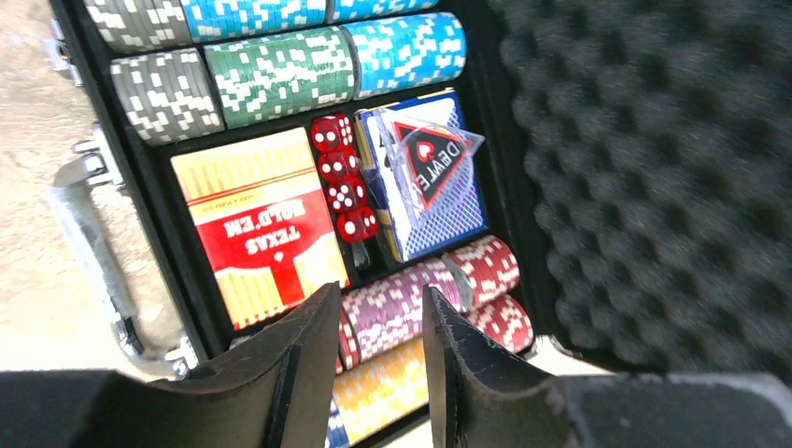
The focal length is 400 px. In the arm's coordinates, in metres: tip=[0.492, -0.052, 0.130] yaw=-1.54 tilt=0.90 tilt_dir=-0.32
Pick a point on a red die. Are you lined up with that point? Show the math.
Red die: at (331, 128)
Where the gripper would land if lowered vertically: (326, 269)
Offset right in the picture ≈ 0.001 m
Offset up in the picture ≈ 0.078 m
Picture right, in the arm's axes = (cos(yaw), sin(yaw)) = (cos(-1.54), sin(-1.54)) = (0.031, -1.000)
Picture up, in the arm's axes = (-sin(yaw), cos(yaw)) = (1.000, 0.031)
Move = offset right * picture right + offset up * picture up = 0.001 * (0.031, -1.000) + 0.078 * (1.000, 0.031) = (0.078, 0.001) m
Goal = tip + move = (0.492, -0.052) + (0.078, 0.001) = (0.570, -0.051) m
Distance to move = sqrt(0.078^2 + 0.001^2) = 0.078 m
Lined up (within 0.02 m)? 0.078 >= 0.02, so no
